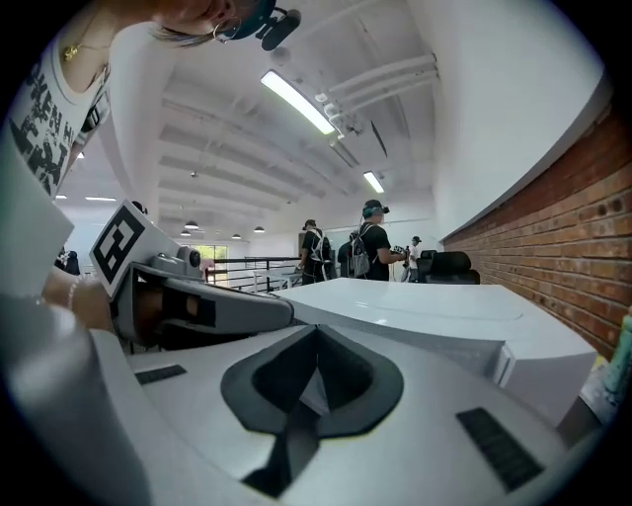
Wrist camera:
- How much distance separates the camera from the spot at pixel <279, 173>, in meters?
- 4.11m
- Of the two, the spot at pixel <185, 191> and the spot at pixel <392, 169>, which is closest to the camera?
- the spot at pixel <392, 169>
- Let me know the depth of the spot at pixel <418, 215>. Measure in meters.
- 4.12m
